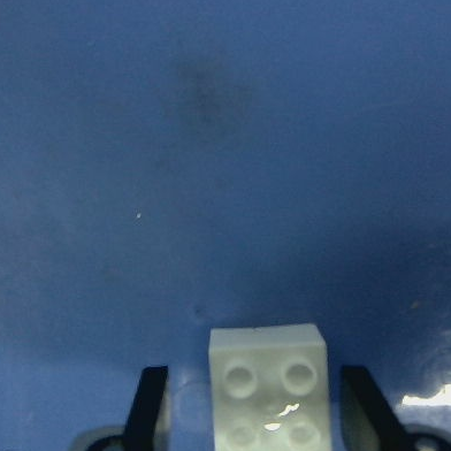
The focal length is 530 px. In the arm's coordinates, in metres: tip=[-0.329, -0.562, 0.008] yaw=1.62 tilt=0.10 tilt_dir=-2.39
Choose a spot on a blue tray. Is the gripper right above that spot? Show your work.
Blue tray: at (137, 139)
Where the gripper would land: (259, 390)
Error right in the picture: about -0.039 m
Error up in the picture: about 0.078 m
Picture right, in the arm's axes = (cos(yaw), sin(yaw)) = (cos(1.62), sin(1.62)) = (-0.049, 0.999)
Picture up, in the arm's axes = (-sin(yaw), cos(yaw)) = (-0.999, -0.049)
Move = error right * picture right + error up * picture up = -0.039 * (-0.049, 0.999) + 0.078 * (-0.999, -0.049) = (-0.076, -0.043) m
New position = tip + move = (-0.329, -0.562) + (-0.076, -0.043) = (-0.405, -0.605) m
Distance to move = sqrt((-0.076)^2 + (-0.043)^2) = 0.087 m
Lined up (within 0.02 m)? 0.087 >= 0.02, so no
